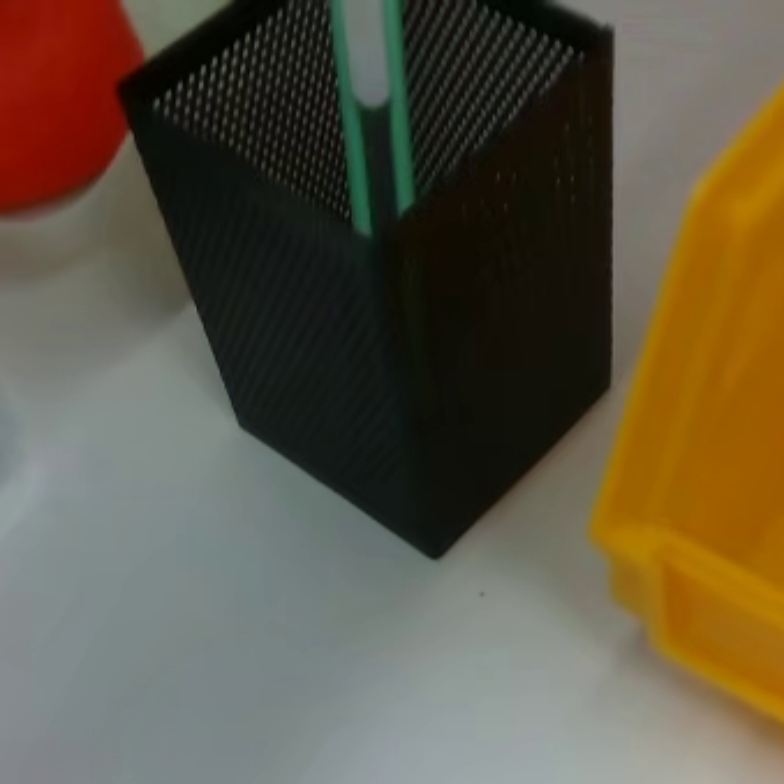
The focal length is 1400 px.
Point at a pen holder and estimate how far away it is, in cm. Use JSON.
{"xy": [405, 348], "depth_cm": 27.9}
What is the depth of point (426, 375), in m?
0.291
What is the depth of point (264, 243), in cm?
28.0
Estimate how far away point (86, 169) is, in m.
0.410
